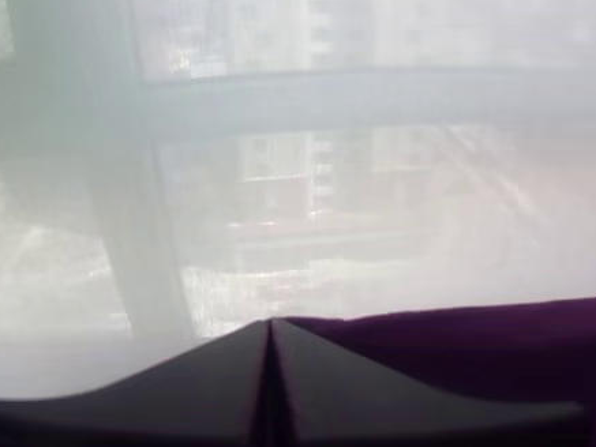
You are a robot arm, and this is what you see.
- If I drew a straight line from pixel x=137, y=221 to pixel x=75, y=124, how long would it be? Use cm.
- Approx. 14.1 cm
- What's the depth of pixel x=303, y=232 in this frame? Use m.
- Approx. 0.585 m
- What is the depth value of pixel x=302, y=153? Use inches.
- Approx. 20.8 in
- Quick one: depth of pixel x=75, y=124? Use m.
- Approx. 0.467 m
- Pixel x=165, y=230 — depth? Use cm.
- Approx. 55.7 cm
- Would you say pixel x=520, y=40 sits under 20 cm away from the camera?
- No
